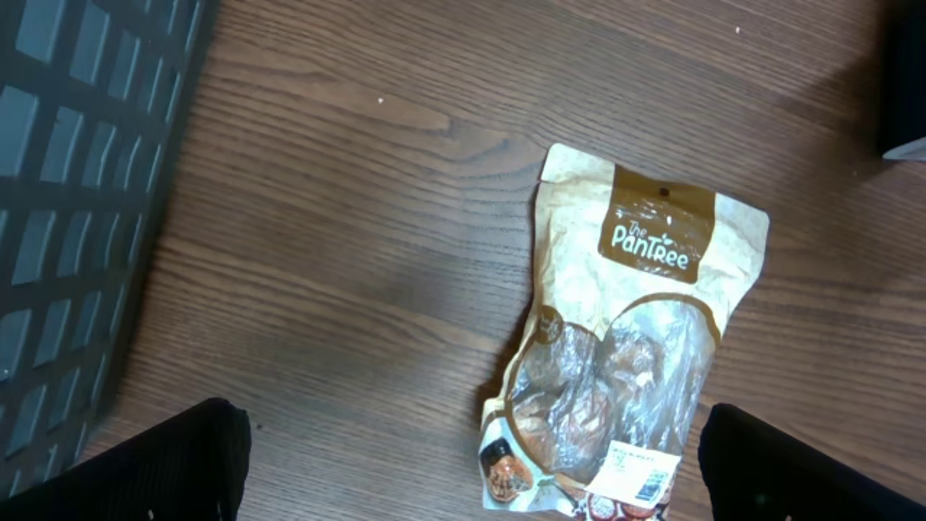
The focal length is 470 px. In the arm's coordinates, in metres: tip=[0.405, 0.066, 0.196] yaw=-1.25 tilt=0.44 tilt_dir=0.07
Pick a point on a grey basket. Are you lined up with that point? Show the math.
Grey basket: pixel (102, 57)
Spot straight below the gripper: (424, 304)
Error right in the picture ≈ -0.124 m
Error up in the picture ≈ 0.106 m
Picture right, in the arm's axes = (cos(yaw), sin(yaw)) = (cos(-1.25), sin(-1.25)) = (0.315, -0.949)
Picture up, in the arm's axes = (-sin(yaw), cos(yaw)) = (0.949, 0.315)
Move = error right × picture right + error up × picture up = -0.124 × (0.315, -0.949) + 0.106 × (0.949, 0.315) = (0.062, 0.151) m
New position = tip + move = (0.405, 0.066) + (0.062, 0.151) = (0.467, 0.217) m
Length of the move = √(0.062² + 0.151²) = 0.163 m
Lined up (within 0.02 m)? 0.163 ≥ 0.02, so no
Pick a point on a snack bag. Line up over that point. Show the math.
Snack bag: pixel (651, 245)
Spot straight below the gripper: (424, 304)
Error right in the picture ≈ 0.138 m
Error up in the picture ≈ 0.039 m
Picture right, in the arm's axes = (cos(yaw), sin(yaw)) = (cos(-1.25), sin(-1.25)) = (0.315, -0.949)
Picture up, in the arm's axes = (-sin(yaw), cos(yaw)) = (0.949, 0.315)
Move = error right × picture right + error up × picture up = 0.138 × (0.315, -0.949) + 0.039 × (0.949, 0.315) = (0.080, -0.119) m
New position = tip + move = (0.405, 0.066) + (0.080, -0.119) = (0.485, -0.053) m
Length of the move = √(0.080² + (-0.119)²) = 0.143 m
Lined up before the move (within 0.02 m)? 0.143 ≥ 0.02, so no
